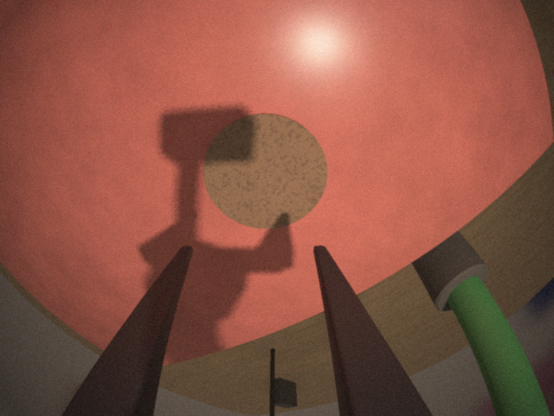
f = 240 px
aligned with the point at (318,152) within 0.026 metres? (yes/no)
No.

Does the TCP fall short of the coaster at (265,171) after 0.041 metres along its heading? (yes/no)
Yes.

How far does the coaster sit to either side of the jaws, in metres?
Right 0.005 metres.

